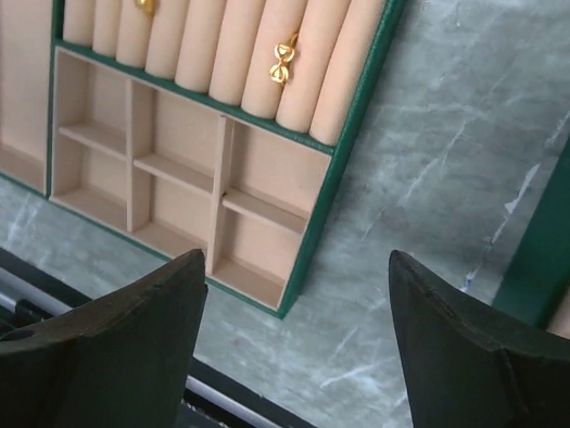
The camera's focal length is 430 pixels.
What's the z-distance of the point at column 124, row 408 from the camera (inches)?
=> Roughly 3.5 in
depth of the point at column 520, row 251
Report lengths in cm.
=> Roughly 17.3 cm
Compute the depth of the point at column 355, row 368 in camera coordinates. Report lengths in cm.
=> Roughly 23.1 cm
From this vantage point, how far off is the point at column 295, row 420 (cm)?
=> Roughly 26.5 cm
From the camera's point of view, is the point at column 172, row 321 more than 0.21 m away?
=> No
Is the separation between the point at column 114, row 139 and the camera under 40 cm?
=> Yes
